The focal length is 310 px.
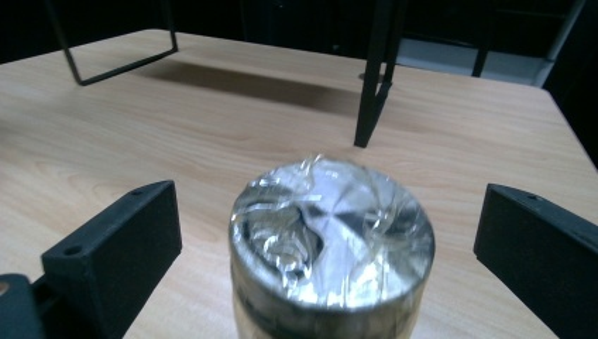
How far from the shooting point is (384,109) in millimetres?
364

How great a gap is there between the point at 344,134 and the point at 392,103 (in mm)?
109

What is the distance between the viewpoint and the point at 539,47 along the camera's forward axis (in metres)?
1.356

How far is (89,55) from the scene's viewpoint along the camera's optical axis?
46.1 cm

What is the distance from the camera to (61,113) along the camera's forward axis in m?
0.307

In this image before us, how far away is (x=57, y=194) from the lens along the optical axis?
0.212 m

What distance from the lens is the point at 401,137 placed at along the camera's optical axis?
12.20 inches

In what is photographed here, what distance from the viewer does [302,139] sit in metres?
0.296

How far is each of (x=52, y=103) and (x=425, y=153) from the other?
15.16 inches

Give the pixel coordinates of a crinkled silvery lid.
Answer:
[332, 229]

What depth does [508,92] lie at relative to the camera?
437mm

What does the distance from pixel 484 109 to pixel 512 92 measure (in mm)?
102

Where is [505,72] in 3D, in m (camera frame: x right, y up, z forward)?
(0.956, 0.445, 1.404)

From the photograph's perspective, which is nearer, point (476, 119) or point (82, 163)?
point (82, 163)

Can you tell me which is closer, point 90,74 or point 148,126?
point 148,126

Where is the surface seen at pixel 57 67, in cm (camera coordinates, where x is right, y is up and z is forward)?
(-32.9, 13.9, 41.4)

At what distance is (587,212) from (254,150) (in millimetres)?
266

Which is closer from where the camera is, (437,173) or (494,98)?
(437,173)
